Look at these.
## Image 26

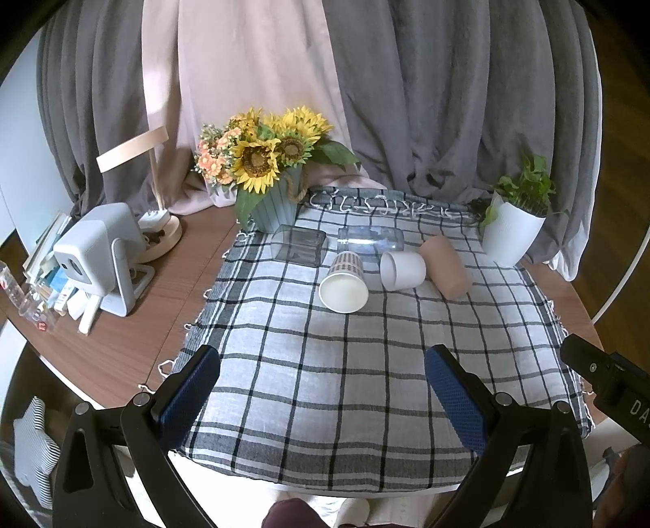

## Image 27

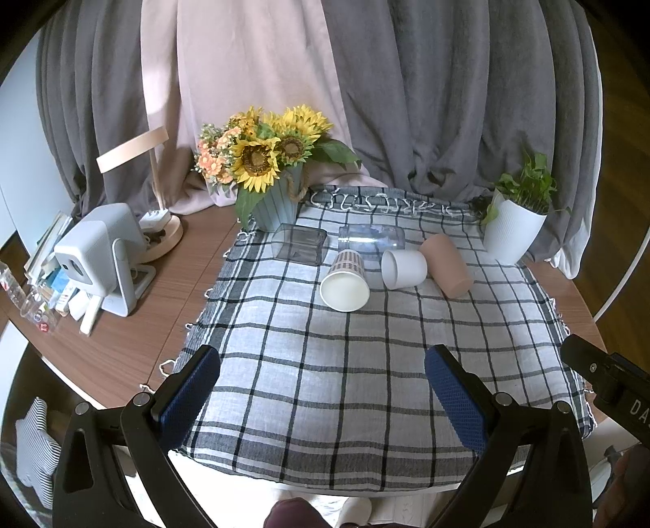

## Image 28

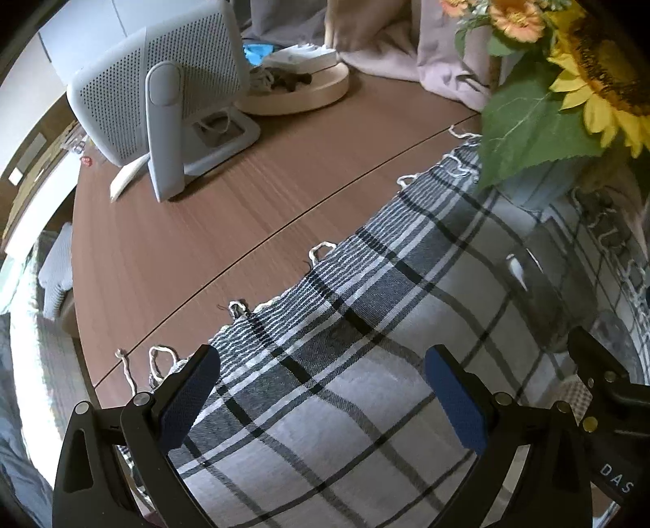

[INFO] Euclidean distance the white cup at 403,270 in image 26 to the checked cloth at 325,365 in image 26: 193 mm
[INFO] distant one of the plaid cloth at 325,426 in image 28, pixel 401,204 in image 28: Pixel 401,204 in image 28
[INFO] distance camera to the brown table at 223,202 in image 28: 223 mm
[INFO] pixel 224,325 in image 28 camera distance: 177 mm
